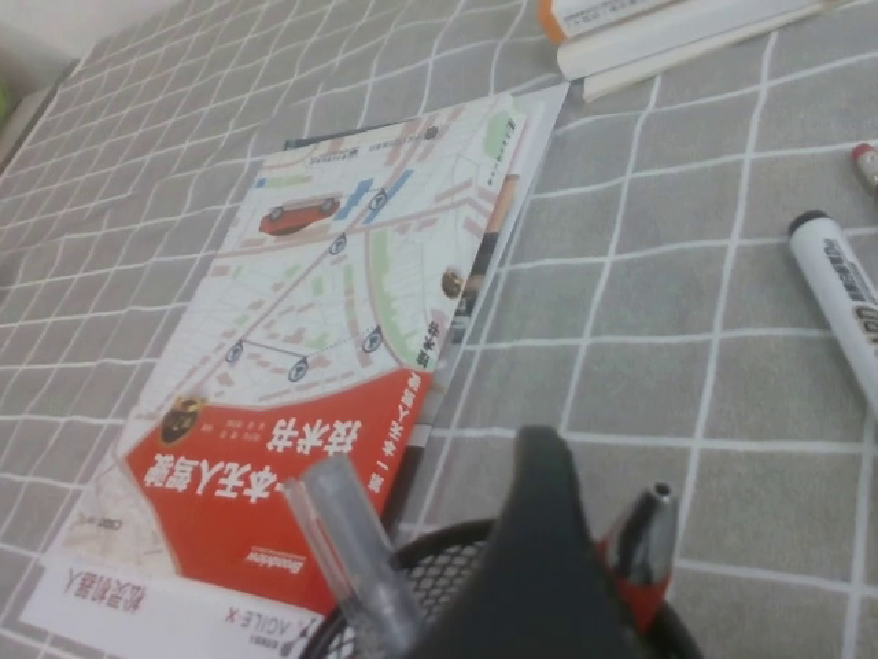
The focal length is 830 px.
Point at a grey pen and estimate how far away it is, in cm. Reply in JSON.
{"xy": [353, 545], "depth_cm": 14.7}
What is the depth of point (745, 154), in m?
0.312
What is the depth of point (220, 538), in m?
0.327
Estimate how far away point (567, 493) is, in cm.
9.2
